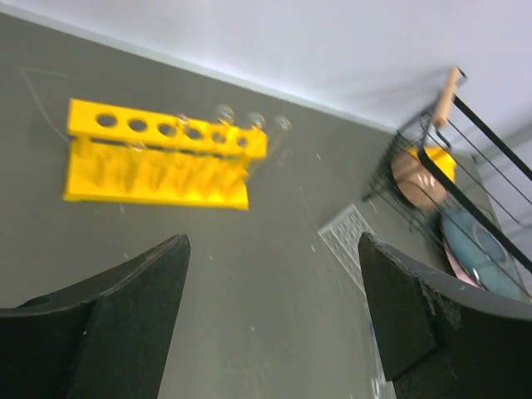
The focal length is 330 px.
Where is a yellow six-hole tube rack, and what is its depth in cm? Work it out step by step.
Pixel: (158, 158)
Opposite edges: (69, 149), (247, 168)
Apparent size = √((247 − 69)² + (168 − 149)²) = 179 px
Real size ≈ 22.2 cm
Depth = focal length × real size ÷ apparent size = 330 × 22.2 ÷ 179 = 40.9 cm
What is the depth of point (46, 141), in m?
0.398
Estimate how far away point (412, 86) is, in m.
0.685
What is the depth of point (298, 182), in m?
0.561
